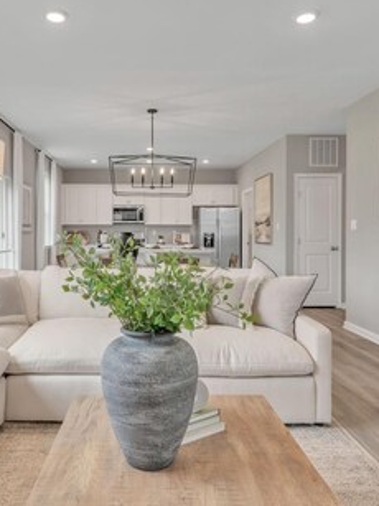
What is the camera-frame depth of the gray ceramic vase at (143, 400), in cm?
137.0
